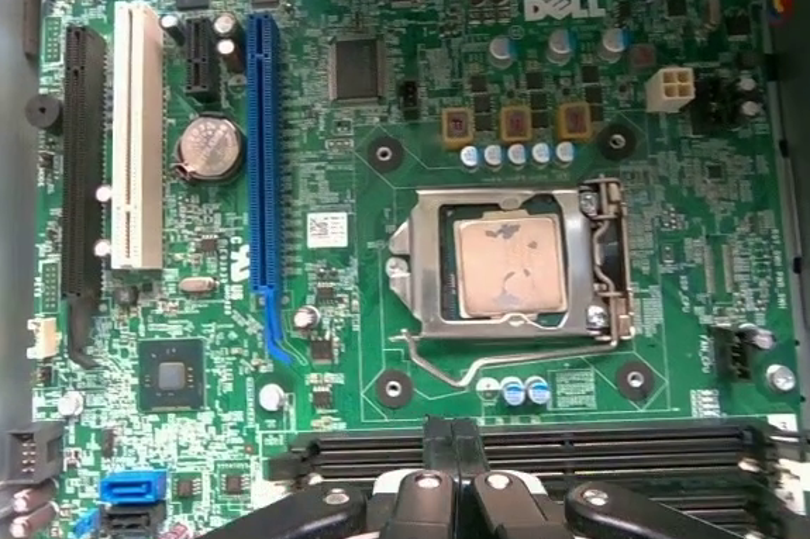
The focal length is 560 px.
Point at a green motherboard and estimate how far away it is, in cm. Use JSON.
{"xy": [424, 85], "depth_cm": 18.4}
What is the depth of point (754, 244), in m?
0.174
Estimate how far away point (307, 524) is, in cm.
9.2
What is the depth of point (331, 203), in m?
0.183
